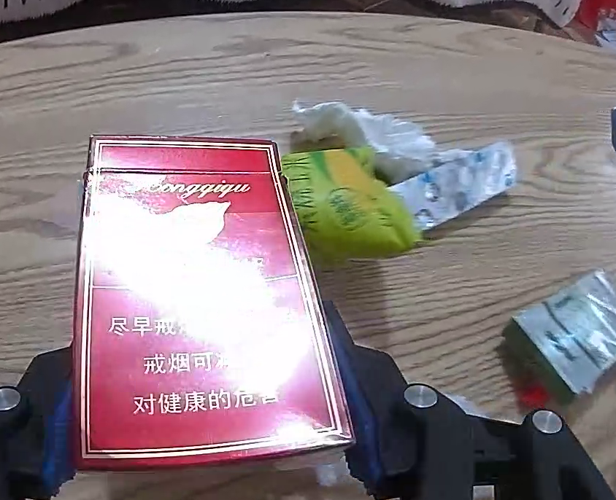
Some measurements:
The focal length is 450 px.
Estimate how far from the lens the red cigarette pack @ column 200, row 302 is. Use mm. around 98 millimeters
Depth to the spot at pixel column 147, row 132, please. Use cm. around 26.6 centimeters
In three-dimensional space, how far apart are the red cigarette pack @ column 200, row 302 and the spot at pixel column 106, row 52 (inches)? around 11.7 inches
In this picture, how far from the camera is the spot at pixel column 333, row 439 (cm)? around 8.6 centimeters
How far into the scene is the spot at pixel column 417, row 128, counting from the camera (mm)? around 259 millimeters
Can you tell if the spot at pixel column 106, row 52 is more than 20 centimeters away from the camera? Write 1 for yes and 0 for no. 1
